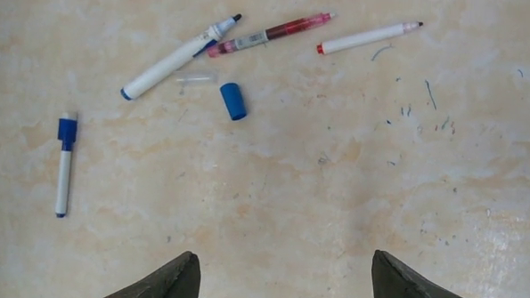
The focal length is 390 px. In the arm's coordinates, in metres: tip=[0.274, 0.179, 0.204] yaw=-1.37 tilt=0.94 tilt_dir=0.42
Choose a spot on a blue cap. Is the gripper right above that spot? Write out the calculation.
Blue cap: at (231, 91)
Spot straight below the gripper: (351, 238)
Gap right in the image ≈ -0.104 m
Gap up in the image ≈ 0.129 m
Image right, in the arm's axes = (cos(yaw), sin(yaw)) = (cos(-1.37), sin(-1.37)) = (0.199, -0.980)
Image up, in the arm's axes = (-sin(yaw), cos(yaw)) = (0.980, 0.199)
Move = gap right × image right + gap up × image up = -0.104 × (0.199, -0.980) + 0.129 × (0.980, 0.199) = (0.106, 0.128) m
New position = tip + move = (0.274, 0.179) + (0.106, 0.128) = (0.380, 0.307) m
Length of the move = √(0.106² + 0.128²) = 0.166 m
Lined up (within 0.02 m)? 0.166 ≥ 0.02, so no
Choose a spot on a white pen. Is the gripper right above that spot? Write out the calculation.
White pen: at (181, 56)
Spot straight below the gripper: (351, 238)
Gap right in the image ≈ -0.156 m
Gap up in the image ≈ 0.167 m
Image right, in the arm's axes = (cos(yaw), sin(yaw)) = (cos(-1.37), sin(-1.37)) = (0.199, -0.980)
Image up, in the arm's axes = (-sin(yaw), cos(yaw)) = (0.980, 0.199)
Move = gap right × image right + gap up × image up = -0.156 × (0.199, -0.980) + 0.167 × (0.980, 0.199) = (0.133, 0.186) m
New position = tip + move = (0.274, 0.179) + (0.133, 0.186) = (0.407, 0.365) m
Length of the move = √(0.133² + 0.186²) = 0.229 m
Lined up (within 0.02 m)? 0.229 ≥ 0.02, so no
